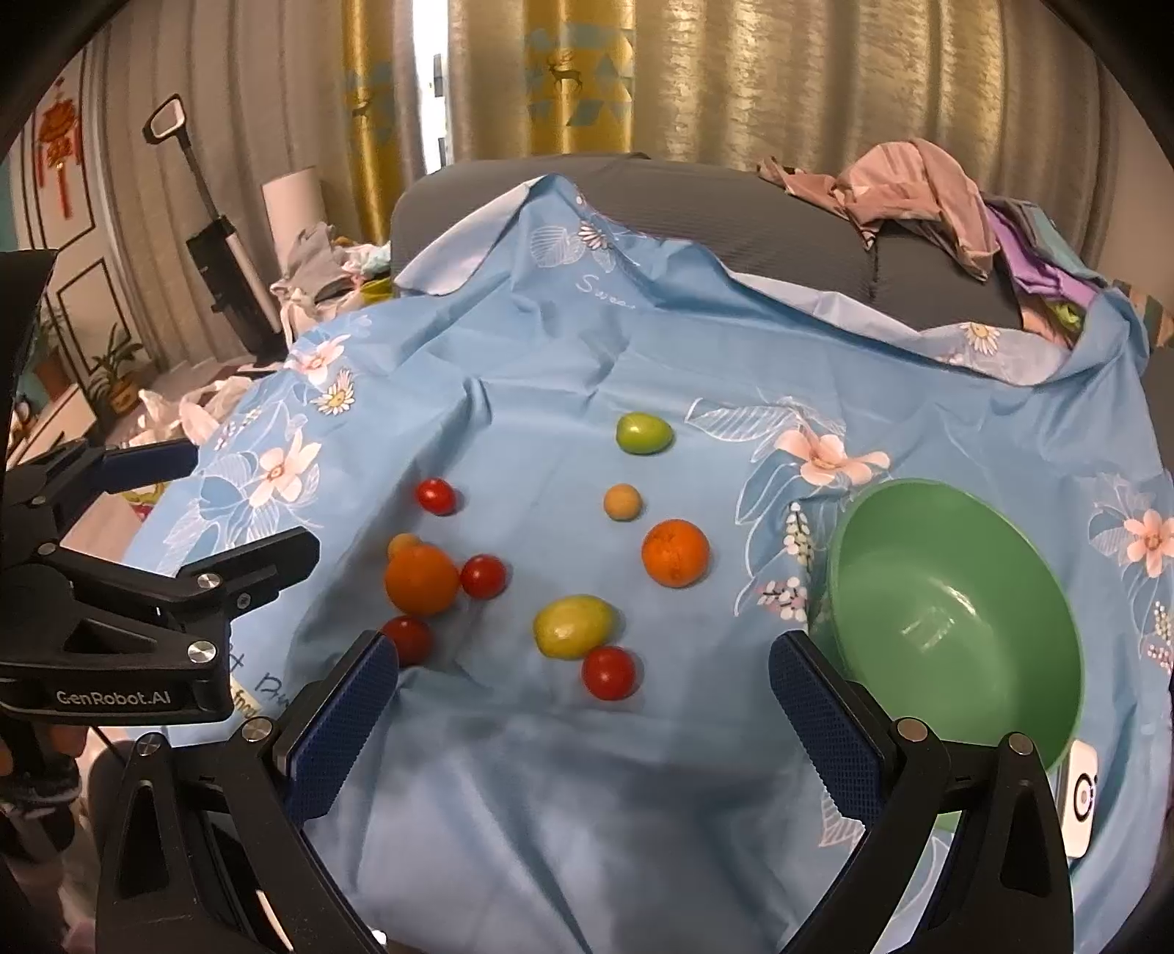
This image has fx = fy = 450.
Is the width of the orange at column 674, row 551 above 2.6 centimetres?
yes
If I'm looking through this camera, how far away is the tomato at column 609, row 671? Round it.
22 centimetres
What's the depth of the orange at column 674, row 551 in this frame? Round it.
26 centimetres
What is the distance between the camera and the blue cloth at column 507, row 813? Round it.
17 centimetres
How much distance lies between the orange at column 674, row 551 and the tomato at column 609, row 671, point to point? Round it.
8 centimetres
